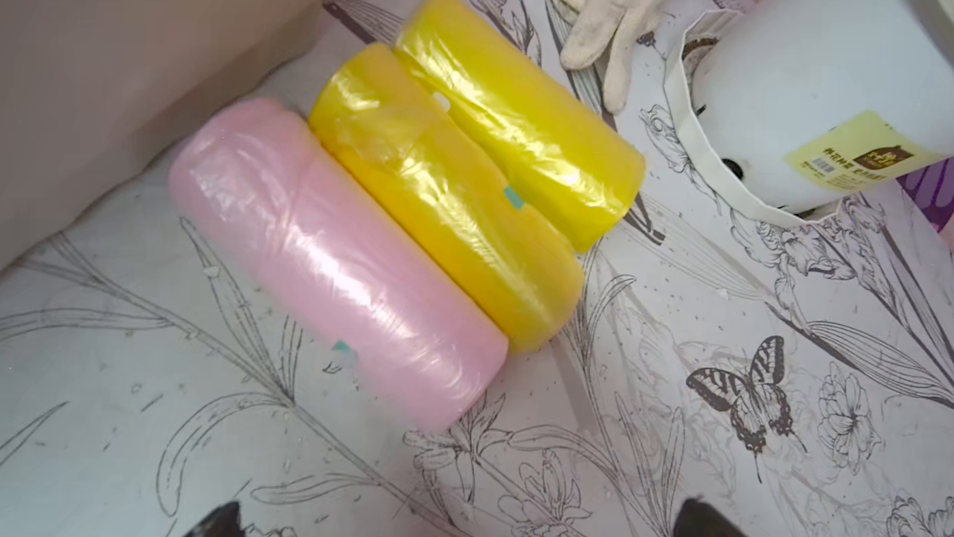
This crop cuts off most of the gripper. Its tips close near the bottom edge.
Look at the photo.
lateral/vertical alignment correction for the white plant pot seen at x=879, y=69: right by 208 mm, then up by 70 mm
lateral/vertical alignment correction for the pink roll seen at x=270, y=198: left by 67 mm, then up by 39 mm
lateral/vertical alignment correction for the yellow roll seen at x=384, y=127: left by 32 mm, then up by 55 mm
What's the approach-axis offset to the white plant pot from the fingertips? 188 mm
